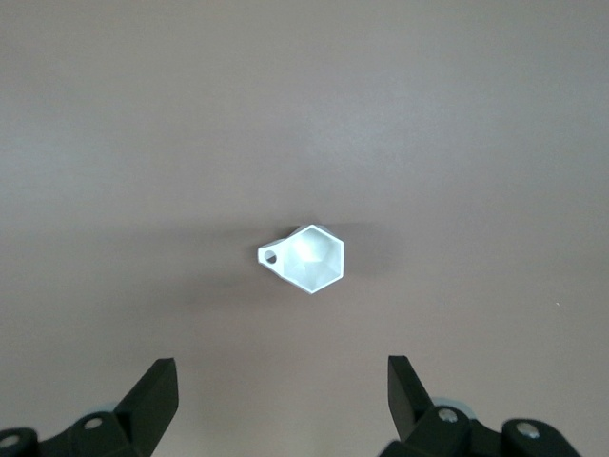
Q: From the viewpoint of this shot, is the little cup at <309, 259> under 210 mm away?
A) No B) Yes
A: A
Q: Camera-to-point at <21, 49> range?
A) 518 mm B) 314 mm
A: A
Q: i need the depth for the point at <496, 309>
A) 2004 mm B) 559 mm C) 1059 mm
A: B
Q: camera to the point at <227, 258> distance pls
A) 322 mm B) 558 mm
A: B
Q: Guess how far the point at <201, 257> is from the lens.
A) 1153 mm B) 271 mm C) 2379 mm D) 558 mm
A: D
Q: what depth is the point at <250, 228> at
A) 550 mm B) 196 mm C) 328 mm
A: A
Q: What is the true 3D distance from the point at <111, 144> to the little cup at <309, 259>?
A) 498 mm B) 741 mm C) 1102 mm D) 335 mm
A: D
